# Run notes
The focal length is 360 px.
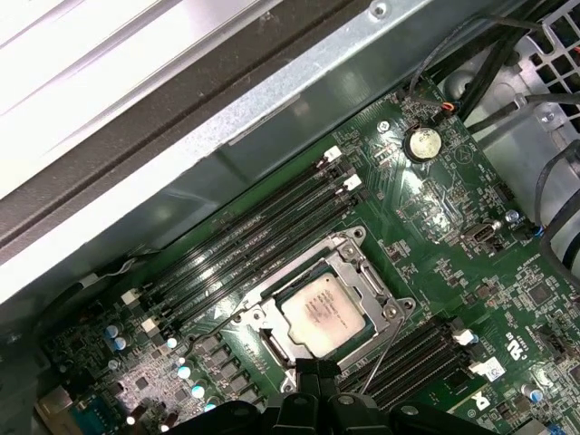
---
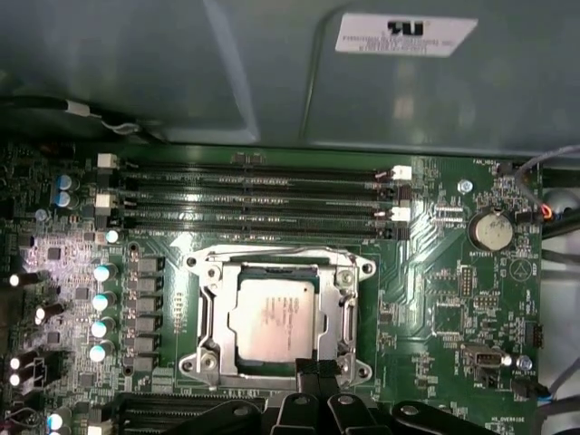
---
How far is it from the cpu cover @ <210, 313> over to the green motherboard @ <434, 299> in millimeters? around 120mm
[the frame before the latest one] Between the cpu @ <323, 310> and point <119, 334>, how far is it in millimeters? around 129mm
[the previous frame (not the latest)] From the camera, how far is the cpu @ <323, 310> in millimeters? around 221mm
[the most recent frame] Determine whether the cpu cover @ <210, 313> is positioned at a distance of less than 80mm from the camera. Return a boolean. false
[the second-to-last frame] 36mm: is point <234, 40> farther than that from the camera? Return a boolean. true
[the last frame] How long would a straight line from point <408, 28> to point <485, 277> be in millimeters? around 156mm
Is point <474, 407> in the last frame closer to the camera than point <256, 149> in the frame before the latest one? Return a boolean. false
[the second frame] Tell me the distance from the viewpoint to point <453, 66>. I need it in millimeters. around 100mm
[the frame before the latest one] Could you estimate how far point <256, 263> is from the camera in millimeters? around 227mm
